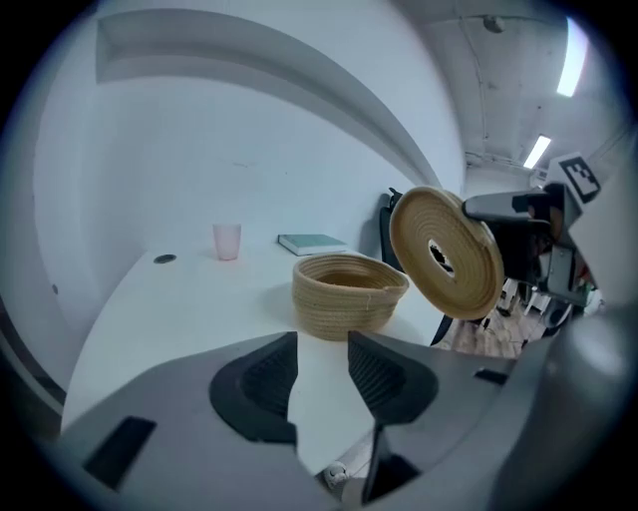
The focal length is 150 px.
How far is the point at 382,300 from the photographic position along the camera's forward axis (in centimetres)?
20.5

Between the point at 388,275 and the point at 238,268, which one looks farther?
the point at 238,268

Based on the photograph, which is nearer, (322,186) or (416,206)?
(416,206)

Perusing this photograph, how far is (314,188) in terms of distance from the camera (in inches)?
25.34

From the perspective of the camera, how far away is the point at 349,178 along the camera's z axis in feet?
2.447

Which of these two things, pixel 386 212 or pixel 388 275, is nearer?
pixel 388 275

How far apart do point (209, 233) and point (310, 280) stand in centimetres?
46.4

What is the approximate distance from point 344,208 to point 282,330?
0.723 metres

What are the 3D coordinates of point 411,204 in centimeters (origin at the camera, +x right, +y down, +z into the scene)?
(14.3, -8.2, 21.1)

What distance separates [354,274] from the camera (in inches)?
12.82

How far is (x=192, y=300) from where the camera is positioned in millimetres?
218

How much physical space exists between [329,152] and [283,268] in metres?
0.577

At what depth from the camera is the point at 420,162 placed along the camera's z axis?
103.7cm

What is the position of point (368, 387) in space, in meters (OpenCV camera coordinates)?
(0.027, 0.077, 0.069)

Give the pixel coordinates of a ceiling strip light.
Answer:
(538, 153)

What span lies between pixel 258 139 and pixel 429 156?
4.360 ft

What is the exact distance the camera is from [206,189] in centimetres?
39.4

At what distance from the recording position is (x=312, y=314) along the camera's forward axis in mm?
201
